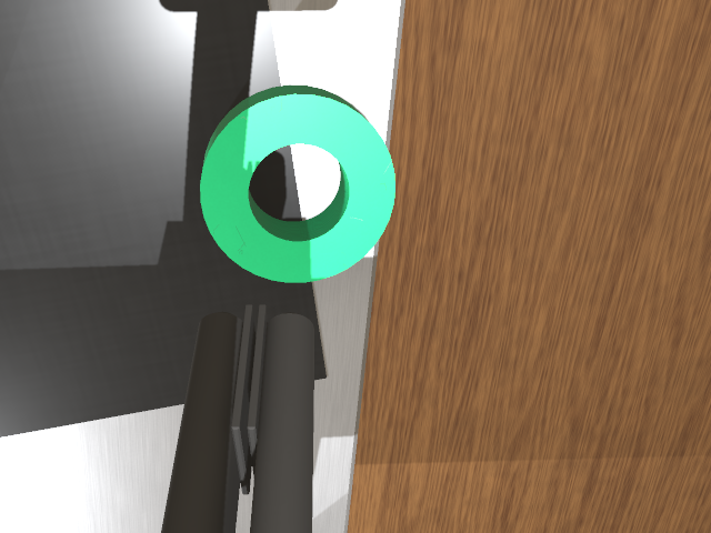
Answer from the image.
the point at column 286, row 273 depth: 8.4 inches
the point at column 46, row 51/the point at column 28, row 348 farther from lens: the point at column 28, row 348
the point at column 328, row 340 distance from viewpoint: 9.8 inches
